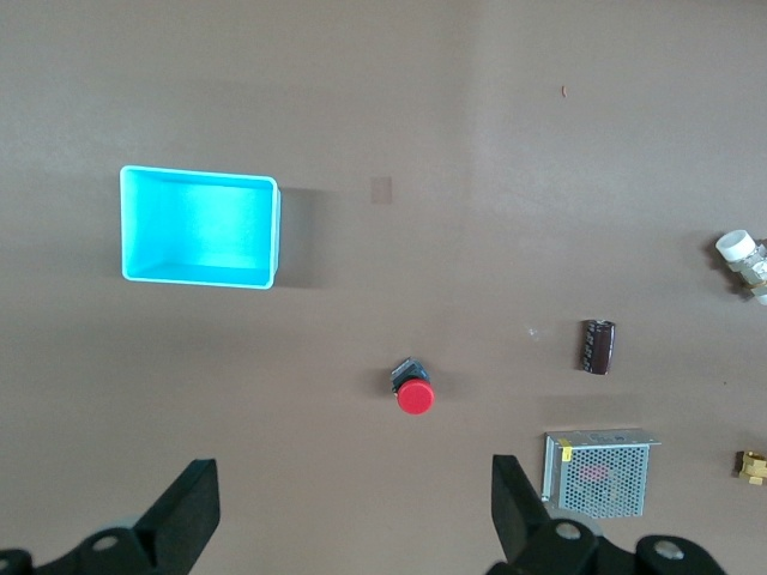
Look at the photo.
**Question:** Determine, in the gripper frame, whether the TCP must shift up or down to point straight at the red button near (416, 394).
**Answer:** down

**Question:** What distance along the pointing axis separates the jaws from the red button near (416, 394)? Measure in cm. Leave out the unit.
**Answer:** 31.9

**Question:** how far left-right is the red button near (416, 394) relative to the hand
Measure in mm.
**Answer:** right: 40

